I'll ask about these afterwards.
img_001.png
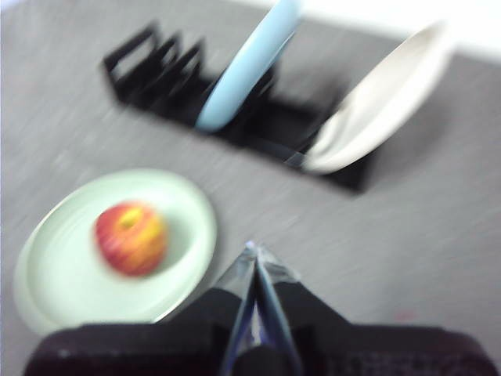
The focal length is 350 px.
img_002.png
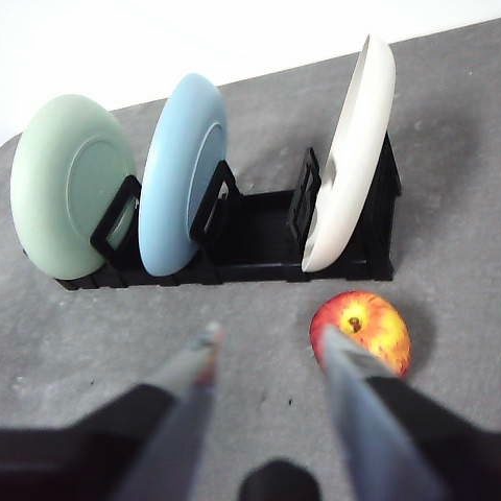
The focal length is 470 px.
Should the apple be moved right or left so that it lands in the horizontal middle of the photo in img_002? left
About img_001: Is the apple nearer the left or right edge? left
